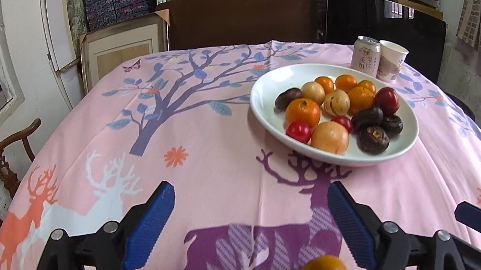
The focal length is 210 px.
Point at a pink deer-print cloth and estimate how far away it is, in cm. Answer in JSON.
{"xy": [250, 217], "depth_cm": 18.4}
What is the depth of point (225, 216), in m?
0.18
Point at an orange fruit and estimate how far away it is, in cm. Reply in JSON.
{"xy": [302, 110], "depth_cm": 24.7}
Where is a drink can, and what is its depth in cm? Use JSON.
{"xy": [366, 53], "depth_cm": 37.2}
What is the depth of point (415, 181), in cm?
19.8
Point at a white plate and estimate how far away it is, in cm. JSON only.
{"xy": [271, 84], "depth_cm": 34.4}
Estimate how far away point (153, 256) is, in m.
0.15
